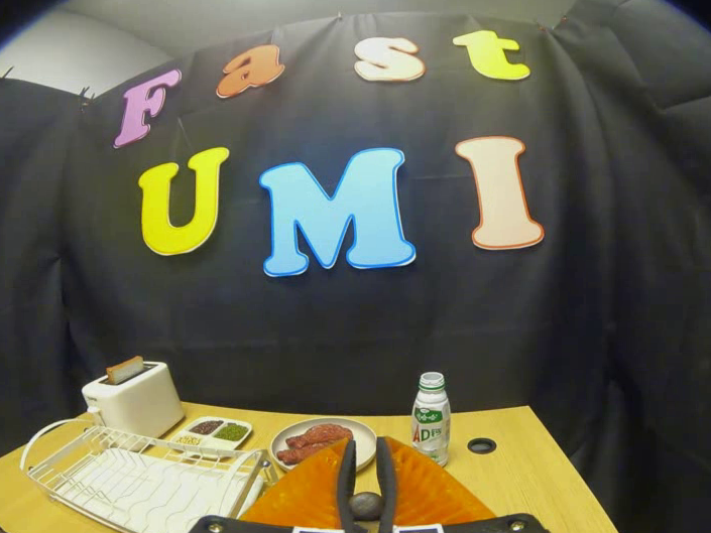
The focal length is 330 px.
Seen from the camera, of the wooden table @ [552, 518] and the white dish rack @ [148, 483] the further one is the white dish rack.
A straight line from the small bottle @ [431, 417] to the white dish rack @ [148, 483] would be 19.3 inches long.
In this photo, of the point at [181, 436] and the small bottle @ [431, 417], the more distant one is the point at [181, 436].
